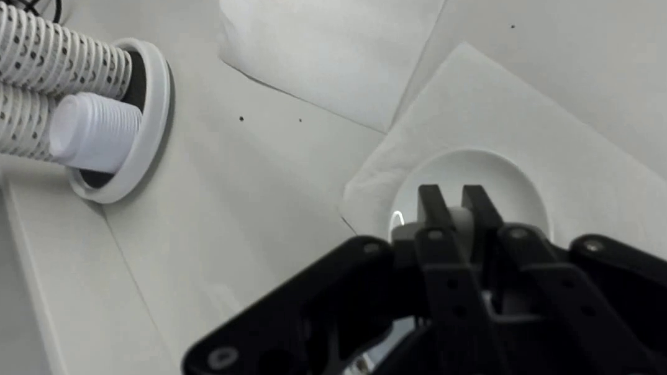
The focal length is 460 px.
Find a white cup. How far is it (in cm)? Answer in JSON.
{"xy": [96, 121], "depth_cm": 55.6}
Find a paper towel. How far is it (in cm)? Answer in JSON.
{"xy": [477, 109], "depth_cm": 34.5}
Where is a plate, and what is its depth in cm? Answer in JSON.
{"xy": [463, 167], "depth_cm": 33.2}
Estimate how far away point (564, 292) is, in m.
0.096
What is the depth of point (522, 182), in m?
0.307
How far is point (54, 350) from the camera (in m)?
0.436
